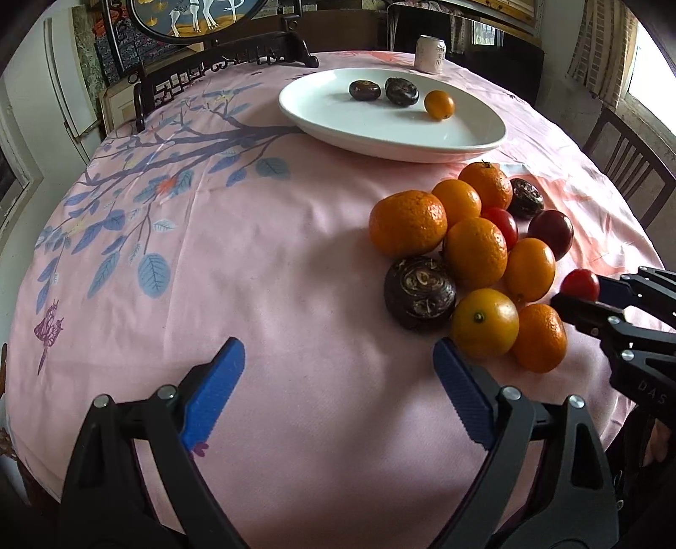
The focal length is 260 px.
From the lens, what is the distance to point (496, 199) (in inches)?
6.07

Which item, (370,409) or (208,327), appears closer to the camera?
(370,409)

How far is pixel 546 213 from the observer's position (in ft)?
0.461

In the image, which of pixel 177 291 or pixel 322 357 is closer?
pixel 322 357

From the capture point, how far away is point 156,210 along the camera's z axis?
7.24 inches

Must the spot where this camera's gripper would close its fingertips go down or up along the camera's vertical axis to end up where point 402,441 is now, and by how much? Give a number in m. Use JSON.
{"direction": "down", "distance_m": 0.043}

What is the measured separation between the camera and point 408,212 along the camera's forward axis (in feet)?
0.418

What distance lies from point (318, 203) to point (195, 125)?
10.27 inches

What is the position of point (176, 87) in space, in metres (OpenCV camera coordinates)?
(-0.329, -0.369, 0.356)

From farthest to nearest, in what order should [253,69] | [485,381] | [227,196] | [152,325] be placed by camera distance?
[253,69], [227,196], [152,325], [485,381]

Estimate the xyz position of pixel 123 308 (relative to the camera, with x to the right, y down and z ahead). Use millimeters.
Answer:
(-148, 28, 132)

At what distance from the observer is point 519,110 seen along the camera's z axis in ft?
1.048

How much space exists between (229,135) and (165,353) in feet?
0.787

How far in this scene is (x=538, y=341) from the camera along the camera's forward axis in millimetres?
98

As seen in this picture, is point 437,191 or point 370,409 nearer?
point 370,409

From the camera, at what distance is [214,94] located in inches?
13.64

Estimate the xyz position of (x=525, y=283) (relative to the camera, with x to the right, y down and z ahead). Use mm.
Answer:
(109, 9, 122)

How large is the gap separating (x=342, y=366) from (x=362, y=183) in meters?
0.135

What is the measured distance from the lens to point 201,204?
18.4 centimetres

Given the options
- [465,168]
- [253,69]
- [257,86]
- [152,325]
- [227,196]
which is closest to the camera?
[152,325]

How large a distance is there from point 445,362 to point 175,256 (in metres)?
0.176

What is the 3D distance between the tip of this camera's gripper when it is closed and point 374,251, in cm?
5.7

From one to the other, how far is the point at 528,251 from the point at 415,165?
0.122 metres

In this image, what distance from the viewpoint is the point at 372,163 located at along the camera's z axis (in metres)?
0.207

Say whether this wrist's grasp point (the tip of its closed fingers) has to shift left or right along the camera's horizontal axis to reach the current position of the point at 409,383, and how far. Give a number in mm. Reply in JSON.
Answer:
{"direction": "right", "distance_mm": 34}

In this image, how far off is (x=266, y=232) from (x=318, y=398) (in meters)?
0.108

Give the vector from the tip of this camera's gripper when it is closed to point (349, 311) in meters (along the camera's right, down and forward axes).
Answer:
(0.006, -0.012, 0.005)
